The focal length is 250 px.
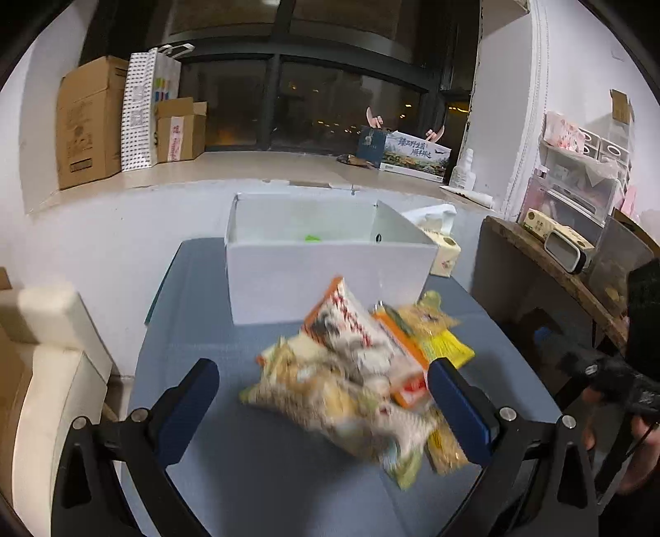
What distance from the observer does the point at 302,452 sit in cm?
20.2

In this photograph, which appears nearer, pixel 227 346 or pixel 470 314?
pixel 227 346

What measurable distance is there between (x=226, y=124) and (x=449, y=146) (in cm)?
94.4

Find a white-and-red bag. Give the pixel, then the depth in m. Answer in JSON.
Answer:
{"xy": [350, 326], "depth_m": 0.272}

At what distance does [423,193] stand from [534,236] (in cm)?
43.5

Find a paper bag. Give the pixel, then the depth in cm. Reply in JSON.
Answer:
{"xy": [144, 108], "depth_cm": 45.5}

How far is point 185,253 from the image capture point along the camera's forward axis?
447mm

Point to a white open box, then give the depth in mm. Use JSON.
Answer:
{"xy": [330, 277], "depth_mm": 316}

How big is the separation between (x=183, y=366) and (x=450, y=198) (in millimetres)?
765

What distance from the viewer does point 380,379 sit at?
0.757ft

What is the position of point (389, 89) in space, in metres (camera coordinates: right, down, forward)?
(0.284, -0.871, 0.847)

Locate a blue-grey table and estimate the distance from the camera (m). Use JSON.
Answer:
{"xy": [255, 475], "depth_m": 0.174}

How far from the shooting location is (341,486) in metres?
0.177

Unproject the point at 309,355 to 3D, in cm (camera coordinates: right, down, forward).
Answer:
(-1.8, 8.0, 28.5)

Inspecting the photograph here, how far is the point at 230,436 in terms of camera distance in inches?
7.94

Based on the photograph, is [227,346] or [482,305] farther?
[482,305]

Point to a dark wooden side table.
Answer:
(548,264)

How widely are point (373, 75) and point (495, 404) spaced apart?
3.878 feet

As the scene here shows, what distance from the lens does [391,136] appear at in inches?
29.60

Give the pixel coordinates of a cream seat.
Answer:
(45,364)

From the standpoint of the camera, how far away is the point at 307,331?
311 mm

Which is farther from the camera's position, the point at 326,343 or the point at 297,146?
the point at 297,146

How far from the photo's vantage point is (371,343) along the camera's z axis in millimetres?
253
